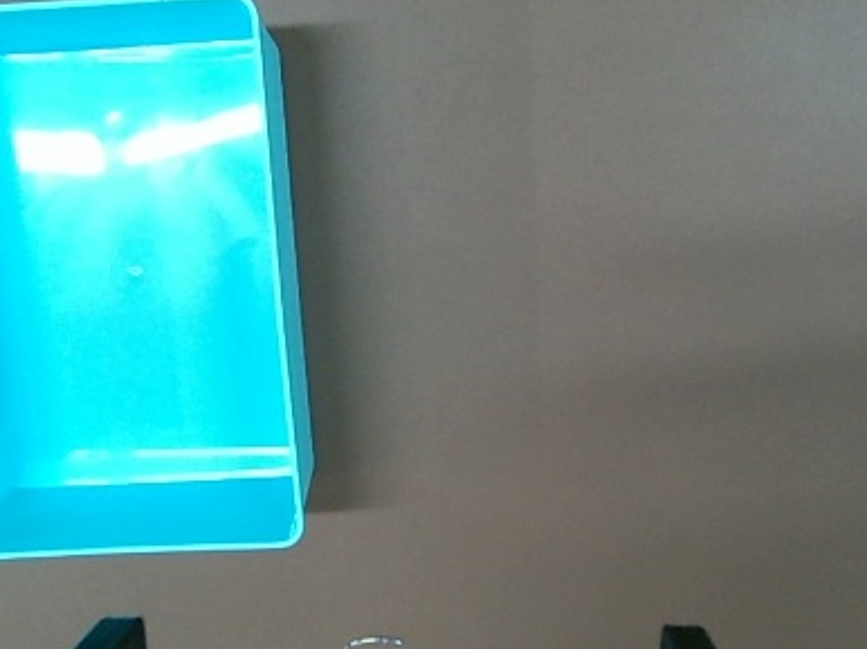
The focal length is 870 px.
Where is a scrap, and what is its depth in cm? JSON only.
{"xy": [376, 643], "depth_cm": 65.3}
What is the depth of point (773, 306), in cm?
60.2
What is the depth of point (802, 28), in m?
0.566
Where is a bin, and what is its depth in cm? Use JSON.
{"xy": [48, 12], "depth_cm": 47.1}
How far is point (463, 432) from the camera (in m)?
0.620
